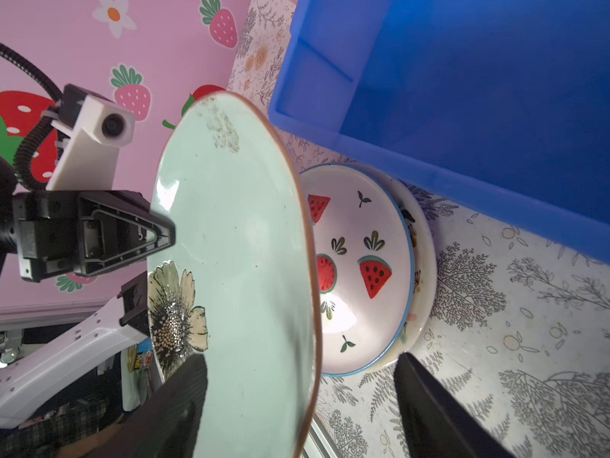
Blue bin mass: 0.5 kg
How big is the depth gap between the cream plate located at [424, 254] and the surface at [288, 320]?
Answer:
4.2 in
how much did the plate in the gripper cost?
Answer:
Can't tell the plate's price from a photo.
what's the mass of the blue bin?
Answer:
The blue bin's mass is 0.5 kg.
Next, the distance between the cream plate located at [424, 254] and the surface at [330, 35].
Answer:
8.4 in
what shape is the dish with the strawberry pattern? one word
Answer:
Round
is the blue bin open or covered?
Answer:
The blue bin is open.
